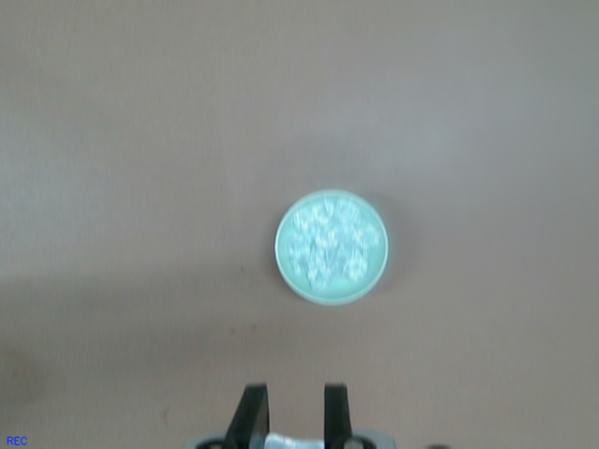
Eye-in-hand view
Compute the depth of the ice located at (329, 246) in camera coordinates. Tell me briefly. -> Maybe 22.6 inches.
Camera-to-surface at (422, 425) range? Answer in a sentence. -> I'd estimate 24.0 inches.
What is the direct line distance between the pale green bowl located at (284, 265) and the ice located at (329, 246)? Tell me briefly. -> About 2.3 inches apart.
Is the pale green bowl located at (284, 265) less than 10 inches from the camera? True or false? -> false
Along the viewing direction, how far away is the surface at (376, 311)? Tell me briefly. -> 23.8 inches.
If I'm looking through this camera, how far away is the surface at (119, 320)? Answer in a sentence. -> Its depth is about 24.8 inches.
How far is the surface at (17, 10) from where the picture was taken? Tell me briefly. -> 24.1 inches from the camera.
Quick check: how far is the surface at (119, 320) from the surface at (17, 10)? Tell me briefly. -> 16.2 inches
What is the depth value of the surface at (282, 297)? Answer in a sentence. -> Its depth is about 24.1 inches.
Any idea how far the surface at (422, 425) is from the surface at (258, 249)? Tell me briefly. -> Best guess: 12.6 inches.
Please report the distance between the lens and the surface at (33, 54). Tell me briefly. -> 24.2 inches from the camera.
